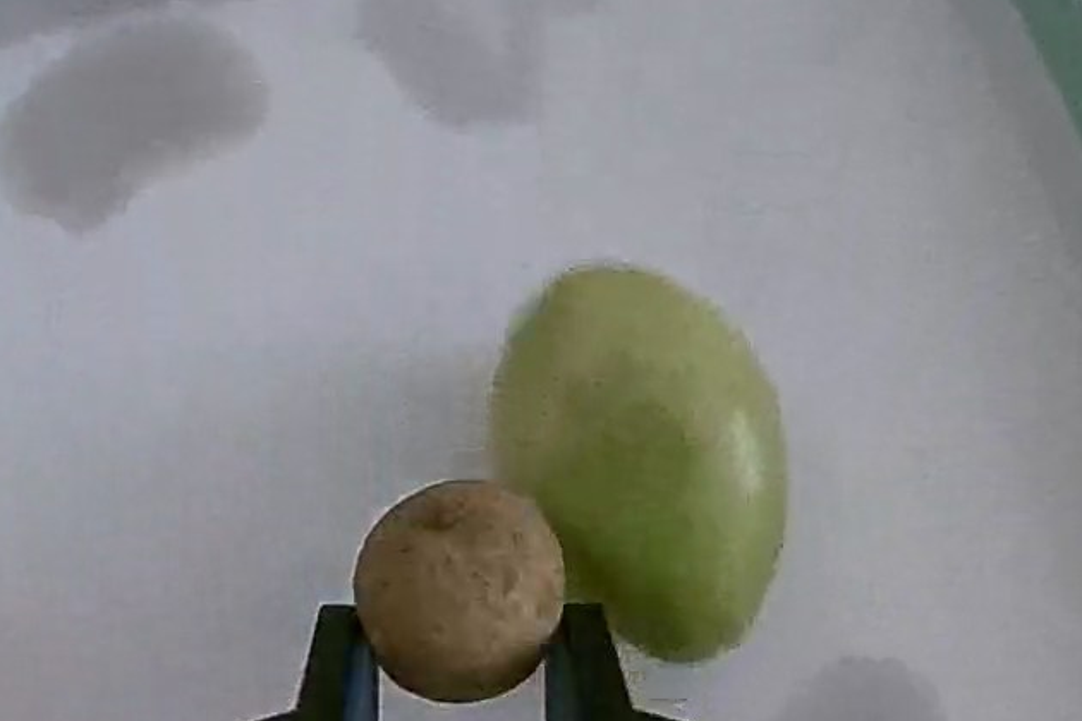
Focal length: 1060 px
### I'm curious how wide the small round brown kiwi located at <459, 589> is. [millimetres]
Looks like 23 millimetres.

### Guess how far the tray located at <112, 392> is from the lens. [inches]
7.0 inches.

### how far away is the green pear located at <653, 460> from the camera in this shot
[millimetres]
128 millimetres, roughly.

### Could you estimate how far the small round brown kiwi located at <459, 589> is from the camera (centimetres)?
10.8 centimetres from the camera.

